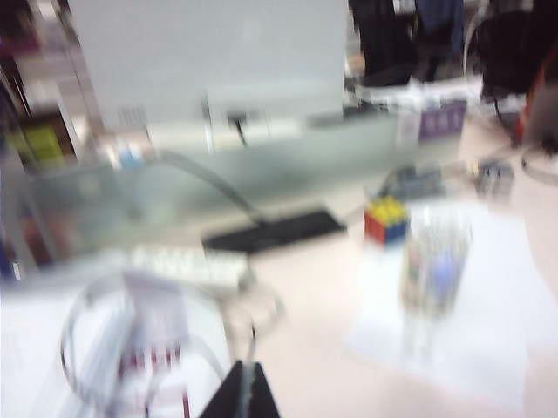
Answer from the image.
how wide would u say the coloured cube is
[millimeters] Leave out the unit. 73
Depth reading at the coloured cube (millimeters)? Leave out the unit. 665
